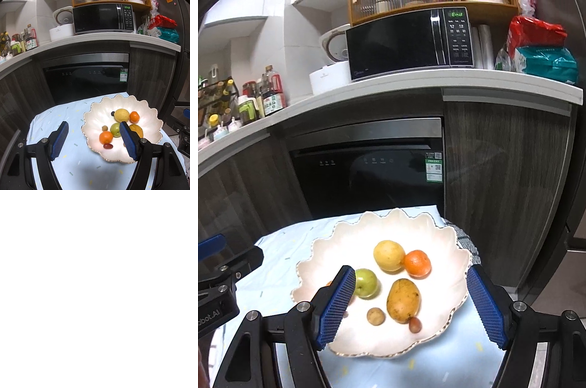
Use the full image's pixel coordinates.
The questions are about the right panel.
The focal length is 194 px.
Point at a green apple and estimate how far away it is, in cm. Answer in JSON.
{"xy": [366, 282], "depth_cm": 27.9}
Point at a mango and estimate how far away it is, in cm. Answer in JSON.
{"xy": [403, 300], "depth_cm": 25.1}
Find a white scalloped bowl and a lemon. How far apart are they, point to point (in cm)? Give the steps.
White scalloped bowl: at (439, 238), depth ≈ 33.7 cm
Lemon: at (389, 255), depth ≈ 30.9 cm
Difference in the image plane ≈ 8.9 cm
Depth difference = 33.7 - 30.9 = 2.8 cm
Total distance = √(difference in the image plane² + depth difference²) = √(8.9² + 2.8²) = 9.3 cm
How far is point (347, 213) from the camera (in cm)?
71.2
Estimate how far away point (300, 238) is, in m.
0.44
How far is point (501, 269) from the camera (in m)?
0.64
